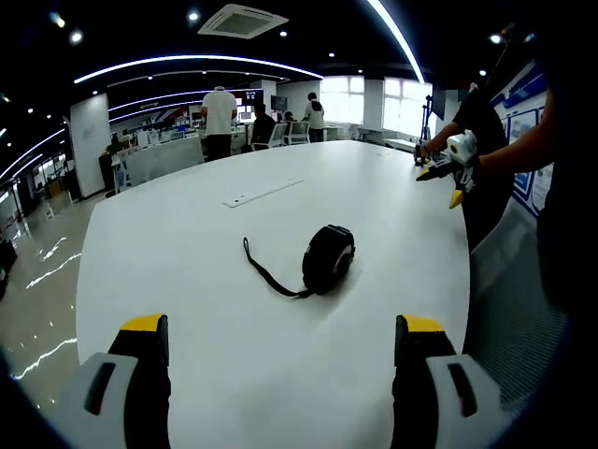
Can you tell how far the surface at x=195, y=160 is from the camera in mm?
976 millimeters
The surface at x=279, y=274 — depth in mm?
310 millimeters
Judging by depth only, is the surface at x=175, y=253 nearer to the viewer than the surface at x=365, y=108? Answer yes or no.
yes
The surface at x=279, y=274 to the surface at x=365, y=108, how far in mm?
6261 millimeters
